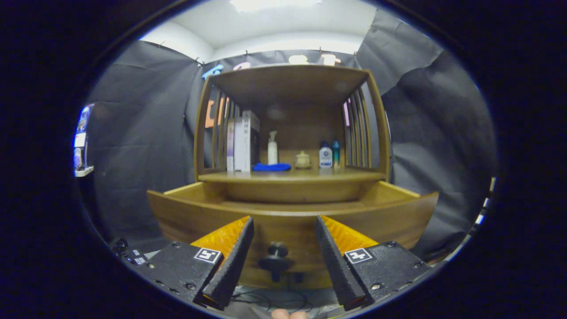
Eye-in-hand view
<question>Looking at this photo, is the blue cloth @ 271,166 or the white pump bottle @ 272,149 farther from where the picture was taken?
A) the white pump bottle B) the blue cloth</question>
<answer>A) the white pump bottle</answer>
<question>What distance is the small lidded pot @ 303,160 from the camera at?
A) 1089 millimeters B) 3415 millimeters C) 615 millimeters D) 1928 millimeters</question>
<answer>C) 615 millimeters</answer>
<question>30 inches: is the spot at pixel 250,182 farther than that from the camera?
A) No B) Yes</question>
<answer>A) No</answer>
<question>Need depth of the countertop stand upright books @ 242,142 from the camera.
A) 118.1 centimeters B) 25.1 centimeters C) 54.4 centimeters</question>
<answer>C) 54.4 centimeters</answer>
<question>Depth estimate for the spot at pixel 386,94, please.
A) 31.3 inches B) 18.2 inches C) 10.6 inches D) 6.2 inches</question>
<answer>A) 31.3 inches</answer>
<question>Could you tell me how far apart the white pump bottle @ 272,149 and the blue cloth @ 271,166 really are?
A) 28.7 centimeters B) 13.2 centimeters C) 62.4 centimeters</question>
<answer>B) 13.2 centimeters</answer>
